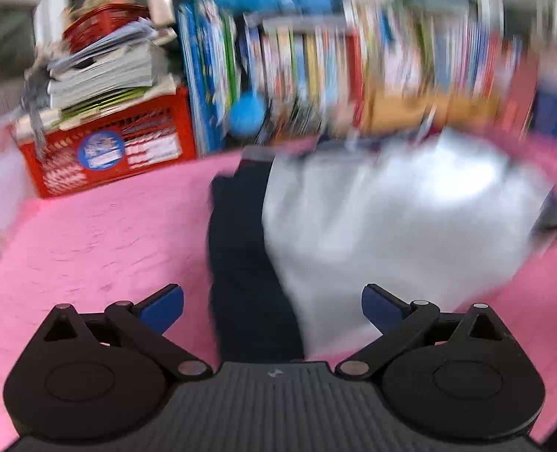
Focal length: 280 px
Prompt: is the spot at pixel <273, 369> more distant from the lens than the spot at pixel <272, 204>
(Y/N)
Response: N.

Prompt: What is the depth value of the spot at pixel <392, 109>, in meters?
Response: 0.520 m.

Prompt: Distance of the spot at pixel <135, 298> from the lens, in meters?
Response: 0.209 m.

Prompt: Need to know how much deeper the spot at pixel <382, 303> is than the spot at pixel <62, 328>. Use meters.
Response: 0.042 m.

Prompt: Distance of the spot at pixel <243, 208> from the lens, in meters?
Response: 0.241 m.

